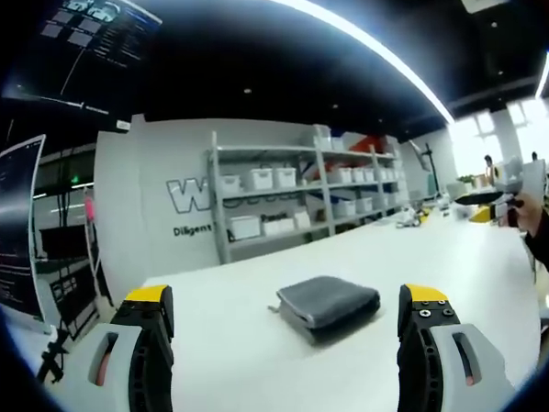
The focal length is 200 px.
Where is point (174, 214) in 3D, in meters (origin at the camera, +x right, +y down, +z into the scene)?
(-1.282, 0.110, 2.281)

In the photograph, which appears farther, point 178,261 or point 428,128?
point 428,128

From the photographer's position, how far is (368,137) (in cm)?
418.6

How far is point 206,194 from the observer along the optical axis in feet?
8.186

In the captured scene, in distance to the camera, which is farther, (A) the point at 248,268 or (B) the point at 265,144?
(B) the point at 265,144

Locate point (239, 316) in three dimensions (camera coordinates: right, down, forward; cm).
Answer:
(-8.9, 26.8, 41.8)

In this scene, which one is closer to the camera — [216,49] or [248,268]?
[248,268]

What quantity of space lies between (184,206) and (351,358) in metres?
2.505

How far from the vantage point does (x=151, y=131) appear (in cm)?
222.1

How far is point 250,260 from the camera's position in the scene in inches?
40.20

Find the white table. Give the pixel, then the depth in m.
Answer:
(262, 368), 0.225 m

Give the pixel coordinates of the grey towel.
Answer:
[328,302]

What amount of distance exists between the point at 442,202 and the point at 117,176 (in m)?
3.590

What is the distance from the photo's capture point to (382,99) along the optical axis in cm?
288.7

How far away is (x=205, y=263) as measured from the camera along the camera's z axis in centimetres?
238.4

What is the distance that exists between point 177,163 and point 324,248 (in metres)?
2.215

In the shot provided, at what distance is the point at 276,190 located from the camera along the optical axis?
7.413 feet

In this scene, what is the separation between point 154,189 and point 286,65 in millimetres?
2400

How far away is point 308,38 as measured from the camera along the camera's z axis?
1.656 m
